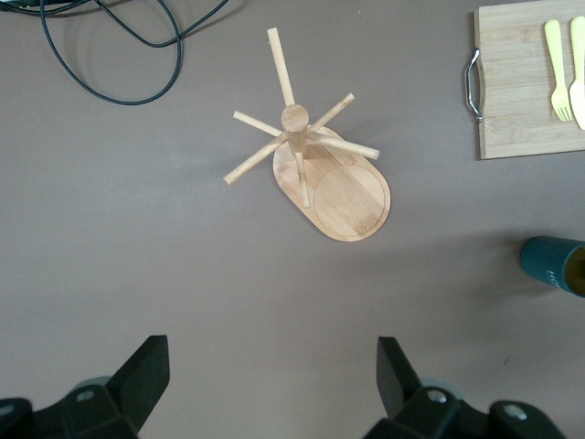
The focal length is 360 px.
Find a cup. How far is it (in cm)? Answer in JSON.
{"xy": [549, 263], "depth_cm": 53.1}
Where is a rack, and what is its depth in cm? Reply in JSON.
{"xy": [343, 187], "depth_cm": 59.1}
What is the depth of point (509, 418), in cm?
9.3
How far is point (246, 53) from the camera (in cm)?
58.3
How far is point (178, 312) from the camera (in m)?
0.624
